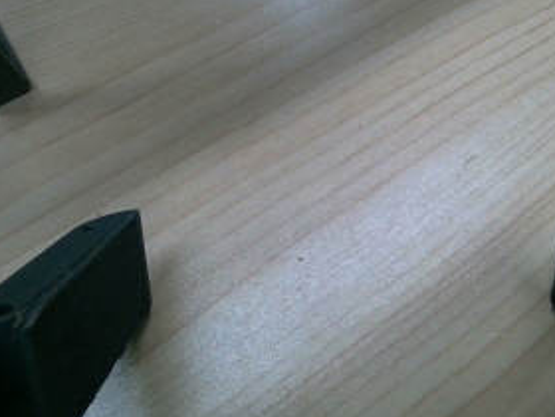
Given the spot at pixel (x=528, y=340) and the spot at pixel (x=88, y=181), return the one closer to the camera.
the spot at pixel (x=528, y=340)

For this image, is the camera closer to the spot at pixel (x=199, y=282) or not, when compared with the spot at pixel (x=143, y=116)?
yes

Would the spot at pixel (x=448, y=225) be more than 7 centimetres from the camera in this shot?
yes

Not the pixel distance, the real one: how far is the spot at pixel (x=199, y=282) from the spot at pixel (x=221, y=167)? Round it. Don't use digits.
four centimetres

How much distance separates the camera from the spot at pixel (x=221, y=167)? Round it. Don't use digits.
fifteen centimetres

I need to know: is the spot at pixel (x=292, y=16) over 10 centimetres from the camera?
yes

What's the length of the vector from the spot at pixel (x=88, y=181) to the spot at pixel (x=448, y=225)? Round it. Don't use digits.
twelve centimetres

